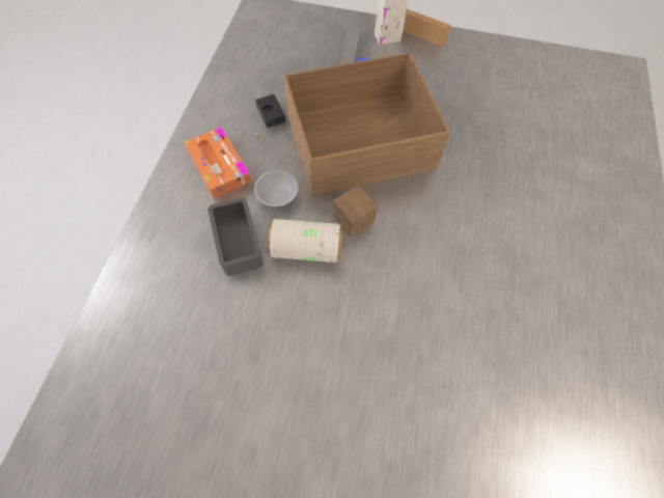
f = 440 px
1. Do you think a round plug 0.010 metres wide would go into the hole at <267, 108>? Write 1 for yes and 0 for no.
1
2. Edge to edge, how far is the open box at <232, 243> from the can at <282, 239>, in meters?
0.012
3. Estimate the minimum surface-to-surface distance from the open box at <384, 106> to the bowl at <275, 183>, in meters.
0.022
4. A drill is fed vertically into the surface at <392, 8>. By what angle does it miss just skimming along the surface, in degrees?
0
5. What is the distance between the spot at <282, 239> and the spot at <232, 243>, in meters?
0.110
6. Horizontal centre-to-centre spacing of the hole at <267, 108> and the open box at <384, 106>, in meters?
0.201
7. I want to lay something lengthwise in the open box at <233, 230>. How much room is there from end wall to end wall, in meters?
0.109
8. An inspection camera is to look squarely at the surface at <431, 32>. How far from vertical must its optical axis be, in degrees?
90
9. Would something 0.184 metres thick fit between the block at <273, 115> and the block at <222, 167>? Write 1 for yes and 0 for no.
0
